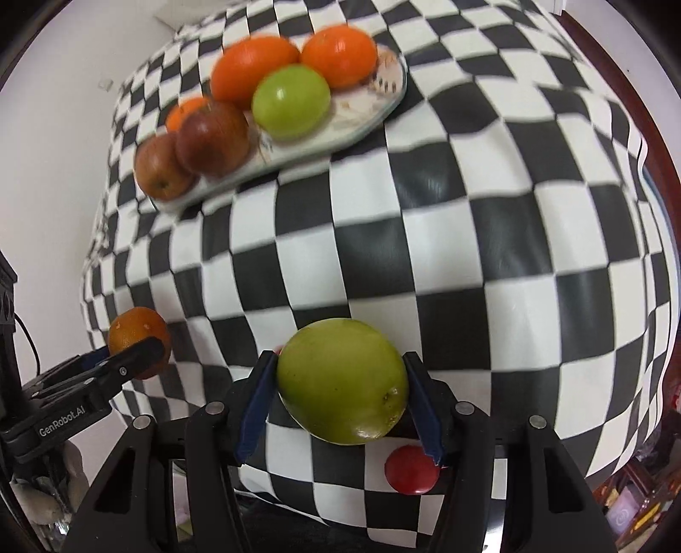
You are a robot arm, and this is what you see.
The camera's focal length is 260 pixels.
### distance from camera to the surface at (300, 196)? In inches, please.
6.4 inches or so.

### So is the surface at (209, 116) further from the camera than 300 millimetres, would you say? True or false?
False.

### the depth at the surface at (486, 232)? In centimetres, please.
Depth: 11.7 centimetres.

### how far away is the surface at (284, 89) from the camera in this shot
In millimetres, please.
Roughly 138 millimetres from the viewpoint.

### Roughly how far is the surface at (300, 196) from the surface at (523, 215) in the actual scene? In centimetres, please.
Around 13.3 centimetres, point to point.

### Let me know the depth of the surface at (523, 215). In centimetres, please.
That's 10.5 centimetres.

